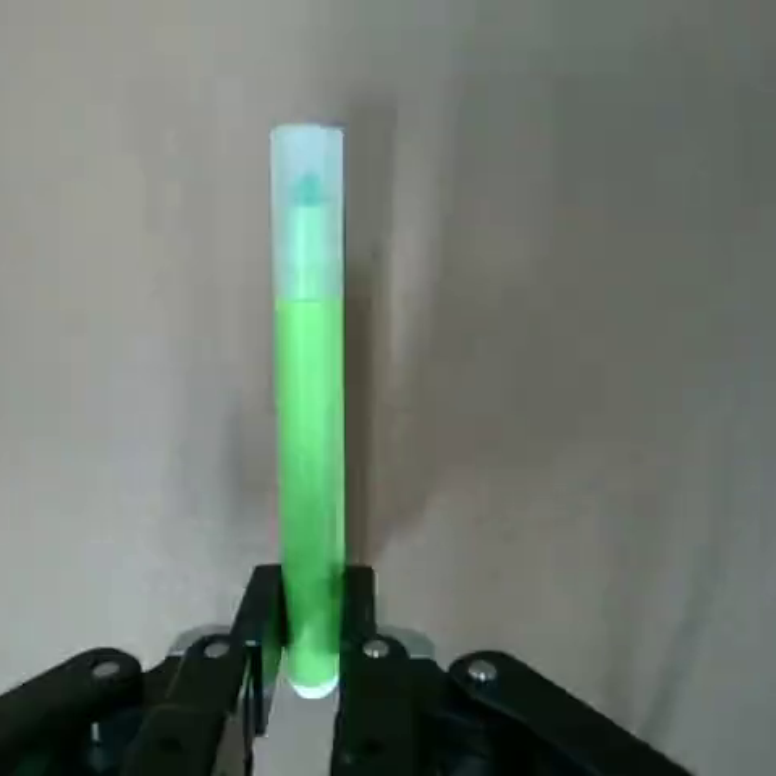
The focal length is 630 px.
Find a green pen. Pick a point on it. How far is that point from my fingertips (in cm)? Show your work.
Where the fingertips would meet: pixel (315, 600), depth ≈ 15.6 cm
Green pen: pixel (307, 421), depth ≈ 13.4 cm
Forward = object depth - fingertip depth = 13.4 - 15.6 = -2.2 cm
Right of the fingertips ≈ 0.0 cm
Down from the fingertips ≈ -4.5 cm
Total distance = √(forward² + right² + down²) = √((-2.2)² + 0.0² + (-4.5)²) = 5.0 cm
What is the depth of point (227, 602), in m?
0.199
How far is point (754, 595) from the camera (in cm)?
18.0
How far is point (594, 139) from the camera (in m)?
0.165
